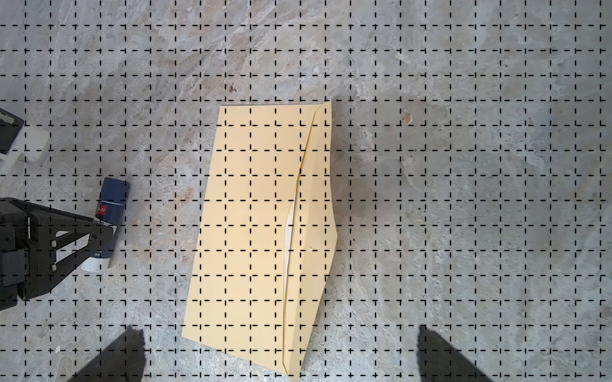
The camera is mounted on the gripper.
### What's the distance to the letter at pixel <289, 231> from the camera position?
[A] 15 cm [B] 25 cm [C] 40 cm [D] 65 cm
[B]

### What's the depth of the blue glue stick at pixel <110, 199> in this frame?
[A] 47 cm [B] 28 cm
[B]

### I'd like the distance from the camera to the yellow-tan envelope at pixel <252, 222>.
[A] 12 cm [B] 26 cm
[B]

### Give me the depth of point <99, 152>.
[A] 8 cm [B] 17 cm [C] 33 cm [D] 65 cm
[C]

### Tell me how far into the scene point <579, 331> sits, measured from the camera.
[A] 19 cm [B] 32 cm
[A]

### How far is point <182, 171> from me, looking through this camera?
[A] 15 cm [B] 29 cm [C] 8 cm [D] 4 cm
[B]

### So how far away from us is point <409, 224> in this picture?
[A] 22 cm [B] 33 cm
[A]

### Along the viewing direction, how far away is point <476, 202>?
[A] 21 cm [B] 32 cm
[A]

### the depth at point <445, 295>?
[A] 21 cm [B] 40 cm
[A]

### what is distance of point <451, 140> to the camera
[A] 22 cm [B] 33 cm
[A]

